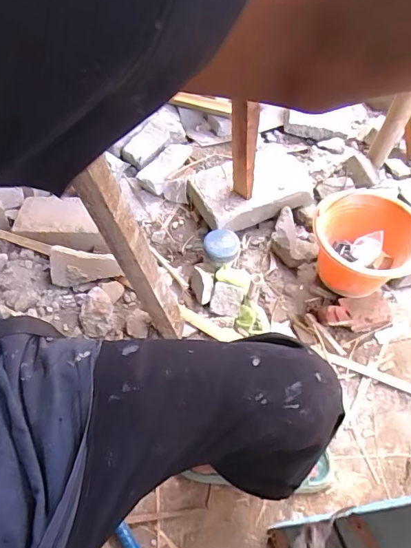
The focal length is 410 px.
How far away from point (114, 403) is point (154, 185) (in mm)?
903

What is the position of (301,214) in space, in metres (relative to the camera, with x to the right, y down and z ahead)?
(0.285, -0.180, 1.253)

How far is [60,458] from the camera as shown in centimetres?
41.5

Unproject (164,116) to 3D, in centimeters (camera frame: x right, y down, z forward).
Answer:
(-13.8, -52.9, 135.6)

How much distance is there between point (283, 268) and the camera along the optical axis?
115.2 cm

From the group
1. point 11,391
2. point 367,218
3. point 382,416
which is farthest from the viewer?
point 367,218

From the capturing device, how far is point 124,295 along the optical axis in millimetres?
1037

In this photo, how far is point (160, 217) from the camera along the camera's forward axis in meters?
1.226

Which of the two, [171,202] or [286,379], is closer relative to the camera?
[286,379]

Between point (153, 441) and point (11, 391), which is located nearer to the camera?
point (153, 441)

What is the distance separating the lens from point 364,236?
41.97 inches

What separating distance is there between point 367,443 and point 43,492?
699 millimetres

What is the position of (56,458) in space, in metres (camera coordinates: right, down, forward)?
(-0.149, 0.184, 0.416)

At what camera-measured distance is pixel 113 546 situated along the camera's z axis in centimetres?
75.7

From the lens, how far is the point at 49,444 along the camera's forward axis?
42.1 centimetres

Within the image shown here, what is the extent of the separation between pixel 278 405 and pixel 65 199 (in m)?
0.933

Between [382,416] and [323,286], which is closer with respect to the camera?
[382,416]

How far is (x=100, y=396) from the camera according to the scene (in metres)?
0.424

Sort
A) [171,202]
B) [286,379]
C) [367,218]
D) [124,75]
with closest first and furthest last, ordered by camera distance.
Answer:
[124,75], [286,379], [367,218], [171,202]

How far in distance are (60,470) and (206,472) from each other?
445mm

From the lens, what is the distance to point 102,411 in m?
0.420

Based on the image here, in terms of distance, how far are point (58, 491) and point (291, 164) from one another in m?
1.181

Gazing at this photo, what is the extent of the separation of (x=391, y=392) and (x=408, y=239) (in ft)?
1.235
